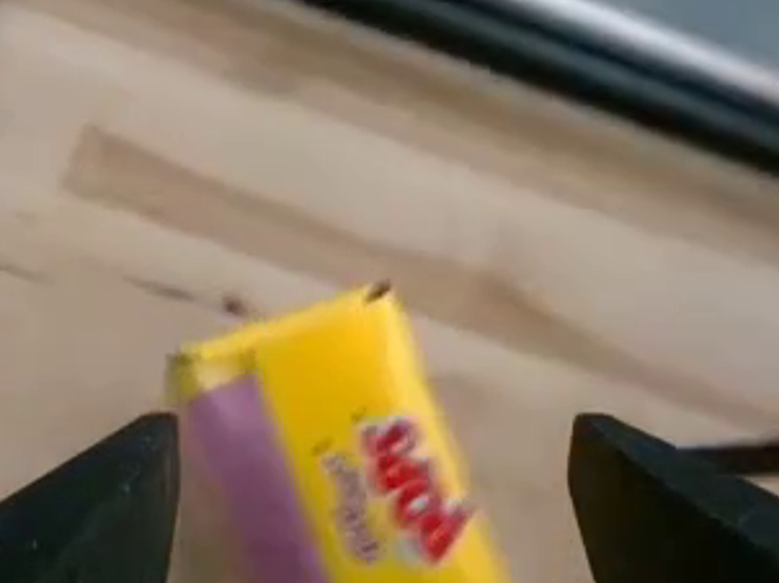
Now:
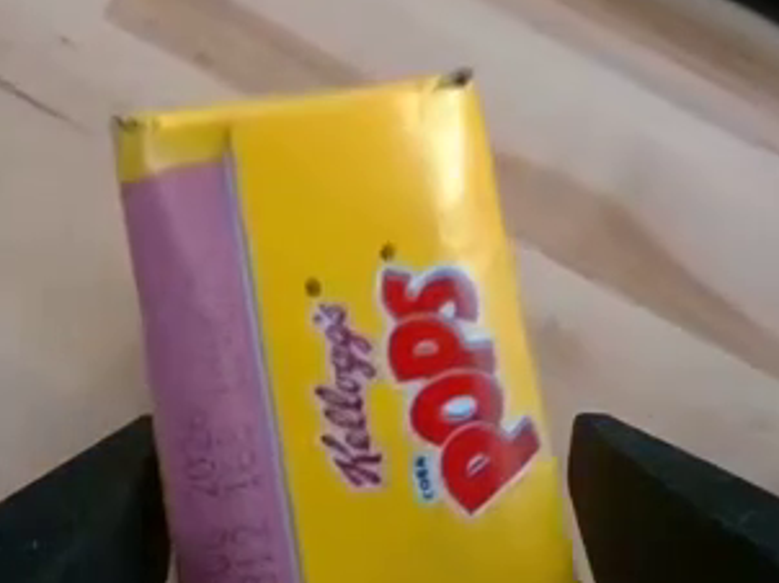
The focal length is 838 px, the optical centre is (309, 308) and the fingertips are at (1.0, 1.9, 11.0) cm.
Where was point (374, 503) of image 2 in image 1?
[380, 571]
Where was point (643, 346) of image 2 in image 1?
[533, 384]
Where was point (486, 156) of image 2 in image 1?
[412, 342]
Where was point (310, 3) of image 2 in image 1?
[227, 151]
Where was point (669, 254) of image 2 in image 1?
[541, 309]
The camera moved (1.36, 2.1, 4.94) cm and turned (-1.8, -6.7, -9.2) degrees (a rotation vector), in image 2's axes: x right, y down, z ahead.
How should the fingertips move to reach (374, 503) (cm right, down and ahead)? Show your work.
In image 1: (380, 571)
Lens distortion: small
Corrected for the turn = (380, 571) rotated by (1.8, 6.7, 9.2) degrees = (437, 562)
Parallax in x = 437 − 374 = 63 px
Pixels from centre = 437 − 309 = 128 px
Depth = (focal length × move right − pixels from centre × move ahead) ÷ parallax = (838 × 1.36 − 128 × 4.94) ÷ 63 = (1139.68 − 632.32) ÷ 63 = 507.36 ÷ 63 = 8.1 cm
Right of the camera = (x − centre x) × depth ÷ focal length = (374 − 309) × 8.1 ÷ 838 = 0.6 cm
Down from the camera = (y − centre y) × depth ÷ focal length = (503 − 308) × 8.1 ÷ 838 = 1.9 cm
From the fingertips = (right, down, depth) − fingertips = (0.6, 1.9, 8.1) − (1.0, 1.9, 11.0) = (-0.4, 0.0, -2.9) cm
Would the fingertips close on that exact spot? maybe
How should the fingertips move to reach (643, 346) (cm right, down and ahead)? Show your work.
In image 1: (533, 384)
Lens distortion: small
Corrected for the turn = (533, 384) rotated by (1.8, 6.7, 9.2) degrees = (627, 404)
Parallax in y = 404 − 346 = 58 px
Pixels from centre = 404 − 308 = 96 px
Depth = (focal length × move down − pixels from centre × move ahead) ÷ parallax = (838 × 2.1 − 96 × 4.94) ÷ 58 = (1759.8 − 474.24) ÷ 58 = 1285.56 ÷ 58 = 22.2 cm
Right of the camera = (x − centre x) × depth ÷ focal length = (643 − 309) × 22.2 ÷ 838 = 8.8 cm
Down from the camera = (y − centre y) × depth ÷ focal length = (346 − 308) × 22.2 ÷ 838 = 1.0 cm
From the fingertips = (right, down, depth) − fingertips = (8.8, 1.0, 22.2) − (1.0, 1.9, 11.0) = (7.8, -0.9, 11.2) cm
Would the fingertips close on that exact spot? no
